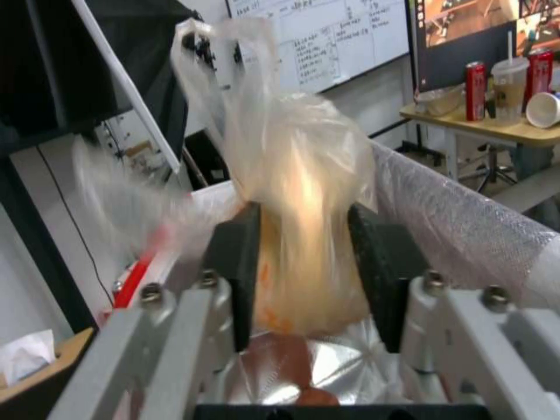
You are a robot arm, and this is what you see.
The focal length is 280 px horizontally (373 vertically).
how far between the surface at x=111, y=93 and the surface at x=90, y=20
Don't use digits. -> Twenty-seven centimetres.
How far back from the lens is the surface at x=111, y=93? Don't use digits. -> One hundred thirteen centimetres.
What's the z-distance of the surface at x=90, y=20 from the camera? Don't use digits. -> Eighty-nine centimetres.
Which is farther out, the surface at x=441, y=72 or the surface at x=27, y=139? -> The surface at x=441, y=72.
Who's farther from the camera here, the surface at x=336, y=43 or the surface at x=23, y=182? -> The surface at x=336, y=43.
